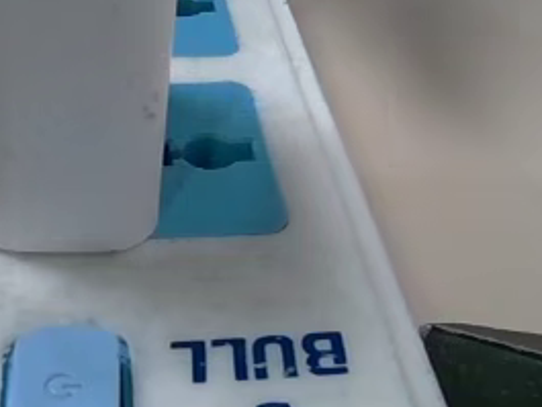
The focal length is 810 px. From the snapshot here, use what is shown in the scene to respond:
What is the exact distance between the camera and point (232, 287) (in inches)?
3.43

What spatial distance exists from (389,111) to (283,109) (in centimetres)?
6.6

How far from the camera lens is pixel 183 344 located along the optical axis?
8.1cm

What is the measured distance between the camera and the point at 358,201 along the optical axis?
4.00 inches

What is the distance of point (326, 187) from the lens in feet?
0.336

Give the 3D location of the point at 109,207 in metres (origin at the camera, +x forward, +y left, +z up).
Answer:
(0.085, 0.017, 0.000)

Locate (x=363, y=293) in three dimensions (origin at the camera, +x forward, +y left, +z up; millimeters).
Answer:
(89, -10, -10)

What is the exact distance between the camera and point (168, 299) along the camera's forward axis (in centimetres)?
8.5

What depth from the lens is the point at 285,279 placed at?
89mm

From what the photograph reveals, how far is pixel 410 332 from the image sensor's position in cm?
8.6

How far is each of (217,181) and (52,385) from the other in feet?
0.120

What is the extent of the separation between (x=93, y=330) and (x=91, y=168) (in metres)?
0.017

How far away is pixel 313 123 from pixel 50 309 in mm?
47

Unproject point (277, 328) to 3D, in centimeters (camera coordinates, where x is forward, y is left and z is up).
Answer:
(8.4, -0.1, -1.3)

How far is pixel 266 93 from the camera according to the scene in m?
0.117

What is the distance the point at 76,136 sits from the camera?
0.259ft
